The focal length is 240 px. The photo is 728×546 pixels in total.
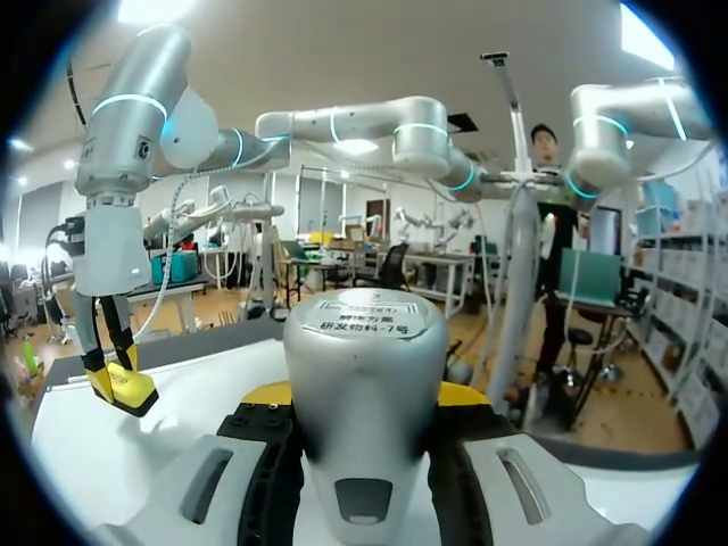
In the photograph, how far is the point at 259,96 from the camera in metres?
1.944

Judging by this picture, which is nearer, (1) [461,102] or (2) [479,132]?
(1) [461,102]

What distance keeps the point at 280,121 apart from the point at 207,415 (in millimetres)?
637

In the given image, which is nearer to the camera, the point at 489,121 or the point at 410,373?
the point at 410,373

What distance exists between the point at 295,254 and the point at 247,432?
245.0cm

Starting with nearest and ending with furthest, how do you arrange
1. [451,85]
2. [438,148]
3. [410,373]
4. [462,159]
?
[410,373] < [438,148] < [462,159] < [451,85]

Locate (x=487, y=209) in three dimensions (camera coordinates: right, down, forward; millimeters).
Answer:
(2192, -1343, 3989)

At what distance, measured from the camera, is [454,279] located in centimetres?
286.9

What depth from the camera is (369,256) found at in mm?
4417

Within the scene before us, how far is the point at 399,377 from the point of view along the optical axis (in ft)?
0.205

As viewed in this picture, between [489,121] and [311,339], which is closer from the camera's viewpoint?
[311,339]

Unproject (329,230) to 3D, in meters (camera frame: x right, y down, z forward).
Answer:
(-0.874, -1.101, 5.044)

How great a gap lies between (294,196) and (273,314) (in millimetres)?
3529

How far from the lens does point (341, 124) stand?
1.540 feet

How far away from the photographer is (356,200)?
5.270m

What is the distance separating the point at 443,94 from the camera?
78.51 inches

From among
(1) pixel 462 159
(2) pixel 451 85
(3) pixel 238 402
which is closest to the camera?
(3) pixel 238 402

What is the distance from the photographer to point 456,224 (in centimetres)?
321.6

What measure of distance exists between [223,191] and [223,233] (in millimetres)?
3121

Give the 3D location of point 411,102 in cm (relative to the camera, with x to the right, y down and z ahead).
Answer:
(8.9, -38.9, 41.4)

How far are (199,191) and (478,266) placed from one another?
550.1cm

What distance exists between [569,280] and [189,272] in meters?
2.064

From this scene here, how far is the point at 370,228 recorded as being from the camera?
528.1cm
